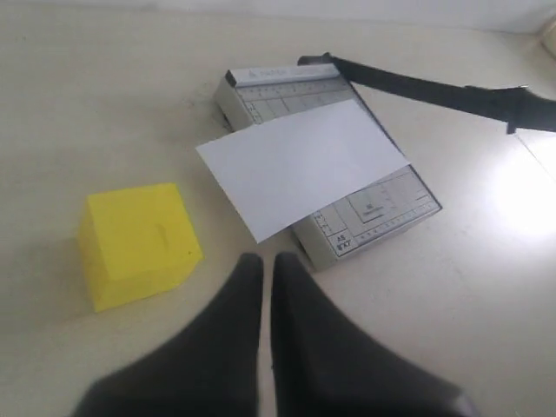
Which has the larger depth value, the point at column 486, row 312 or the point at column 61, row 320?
point at column 486, row 312
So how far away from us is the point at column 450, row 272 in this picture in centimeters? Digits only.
46.6
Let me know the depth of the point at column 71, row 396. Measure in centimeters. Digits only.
27.4
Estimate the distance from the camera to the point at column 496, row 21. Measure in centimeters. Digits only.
90.8
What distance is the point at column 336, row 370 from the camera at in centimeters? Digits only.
6.2
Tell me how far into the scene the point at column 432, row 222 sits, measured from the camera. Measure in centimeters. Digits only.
49.7
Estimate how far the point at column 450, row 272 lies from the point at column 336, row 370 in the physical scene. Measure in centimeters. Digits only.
44.6
